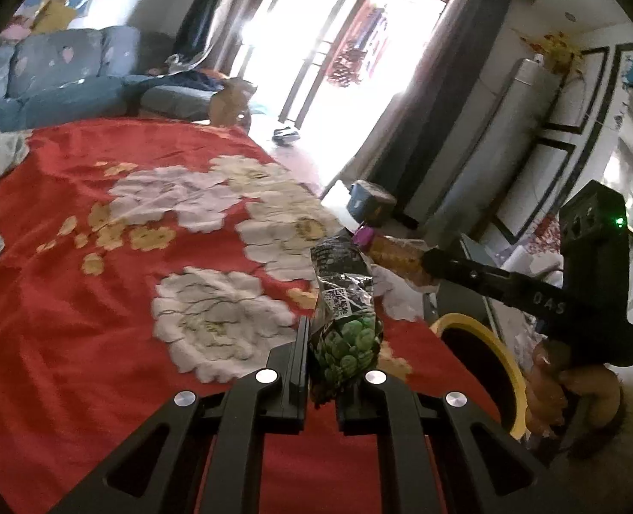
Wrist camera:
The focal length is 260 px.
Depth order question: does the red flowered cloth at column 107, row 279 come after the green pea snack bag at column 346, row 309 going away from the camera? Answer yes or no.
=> Yes.
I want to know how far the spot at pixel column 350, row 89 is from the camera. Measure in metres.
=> About 2.439 metres.
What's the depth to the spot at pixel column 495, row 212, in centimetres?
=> About 160.9 centimetres.
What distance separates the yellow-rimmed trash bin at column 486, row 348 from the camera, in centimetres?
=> About 43.2 centimetres.
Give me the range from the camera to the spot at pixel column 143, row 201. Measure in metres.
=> About 0.230 metres.
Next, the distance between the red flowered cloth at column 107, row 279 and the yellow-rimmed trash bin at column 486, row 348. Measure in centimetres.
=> About 60.0 centimetres.
